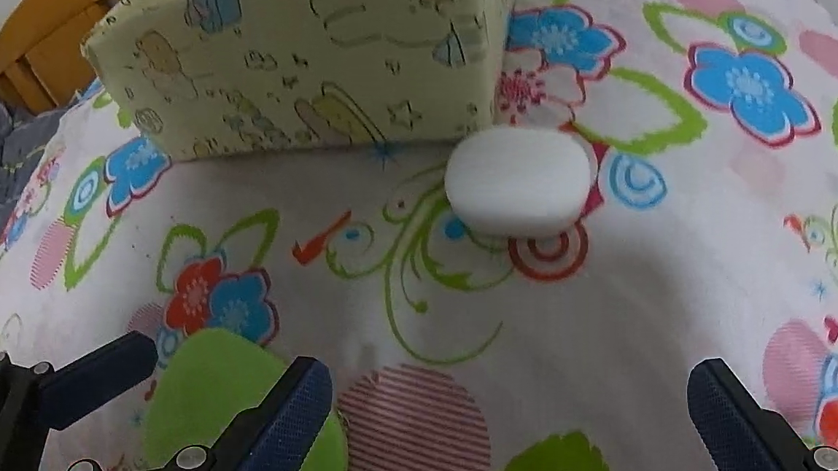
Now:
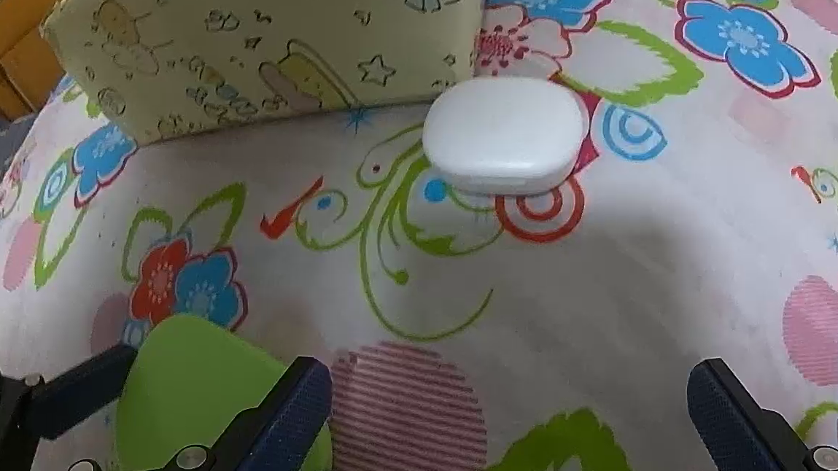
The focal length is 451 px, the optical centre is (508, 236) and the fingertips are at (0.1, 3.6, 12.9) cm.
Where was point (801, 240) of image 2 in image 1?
[787, 287]
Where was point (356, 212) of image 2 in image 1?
[382, 245]
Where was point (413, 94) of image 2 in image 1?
[436, 137]
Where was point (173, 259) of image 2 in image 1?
[207, 276]
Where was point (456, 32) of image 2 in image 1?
[478, 85]
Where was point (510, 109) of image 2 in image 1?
[525, 158]
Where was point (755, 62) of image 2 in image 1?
[759, 111]
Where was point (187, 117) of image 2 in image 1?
[223, 141]
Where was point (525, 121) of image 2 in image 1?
[537, 170]
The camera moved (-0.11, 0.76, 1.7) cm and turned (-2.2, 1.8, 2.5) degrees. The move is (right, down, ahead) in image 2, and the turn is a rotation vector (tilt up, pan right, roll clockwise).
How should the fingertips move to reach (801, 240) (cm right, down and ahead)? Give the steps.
Match in image 1: (787, 287)
Lens distortion: too large to triangulate
Depth ≈ 13.7 cm
Right of the camera ≈ 10.5 cm
Down from the camera ≈ 0.1 cm
From the fingertips = (right, down, depth) - fingertips = (10.5, 0.1, 13.7) - (0.1, 3.6, 12.9) = (10.4, -3.5, 0.8) cm
Would the fingertips close on that exact spot? no
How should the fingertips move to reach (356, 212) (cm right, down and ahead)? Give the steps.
Match in image 1: (382, 245)
Lens distortion: small
Without the rotation = (382, 245) rotated by (2.2, -1.8, -2.5) degrees = (367, 234)
Shift in y = 234 - 212 = 22 px
Pixels from centre = 234 - 236 = -2 px
Depth = (focal length · move down - pixels from centre · move ahead) / shift = (451 · 0.76 - (-2) · 1.7) / 22 = (342.76 - (-3.4)) / 22 = 346.16 / 22 = 15.7 cm
Right of the camera ≈ -5.5 cm
Down from the camera ≈ -0.9 cm
From the fingertips = (right, down, depth) - fingertips = (-5.5, -0.9, 15.7) - (0.1, 3.6, 12.9) = (-5.6, -4.5, 2.8) cm
Would the fingertips close on that exact spot? no
